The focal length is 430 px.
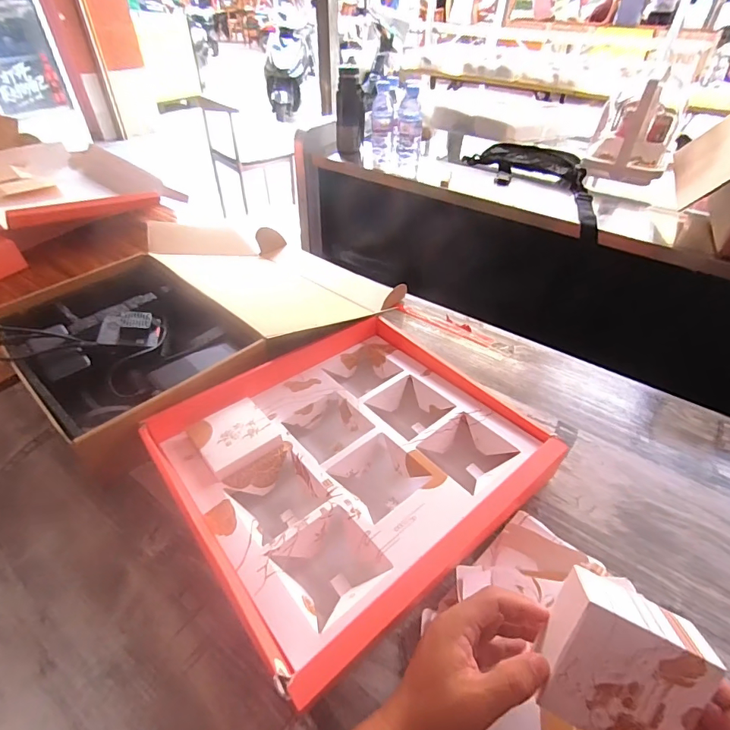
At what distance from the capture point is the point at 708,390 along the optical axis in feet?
3.635

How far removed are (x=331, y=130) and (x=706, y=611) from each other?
4.540ft

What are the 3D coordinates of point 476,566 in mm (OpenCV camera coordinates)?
(113, 205, 438)

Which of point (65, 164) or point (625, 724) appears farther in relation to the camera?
point (65, 164)

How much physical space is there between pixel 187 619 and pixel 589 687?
1.143ft

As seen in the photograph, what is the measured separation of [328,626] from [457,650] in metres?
0.123

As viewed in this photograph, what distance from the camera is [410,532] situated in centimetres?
43.8

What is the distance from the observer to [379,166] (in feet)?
3.922

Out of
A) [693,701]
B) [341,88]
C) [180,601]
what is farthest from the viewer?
[341,88]

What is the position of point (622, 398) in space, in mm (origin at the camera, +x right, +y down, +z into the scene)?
(384, 49, 643)

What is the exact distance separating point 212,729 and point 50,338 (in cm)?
55.7

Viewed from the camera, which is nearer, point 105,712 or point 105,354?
point 105,712

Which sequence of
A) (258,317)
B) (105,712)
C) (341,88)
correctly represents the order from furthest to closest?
(341,88) → (258,317) → (105,712)

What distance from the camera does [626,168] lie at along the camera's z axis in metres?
1.059

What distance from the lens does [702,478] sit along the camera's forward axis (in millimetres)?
534

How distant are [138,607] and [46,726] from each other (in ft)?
0.325

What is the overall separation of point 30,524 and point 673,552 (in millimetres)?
715

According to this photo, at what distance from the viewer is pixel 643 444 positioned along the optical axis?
0.577m

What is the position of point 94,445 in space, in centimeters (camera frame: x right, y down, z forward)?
(-30.1, 9.0, 48.0)

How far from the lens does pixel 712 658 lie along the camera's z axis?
276mm

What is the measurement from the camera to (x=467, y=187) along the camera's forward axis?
1.074 meters

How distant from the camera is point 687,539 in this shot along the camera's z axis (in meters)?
0.478

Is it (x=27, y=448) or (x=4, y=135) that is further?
(x=4, y=135)
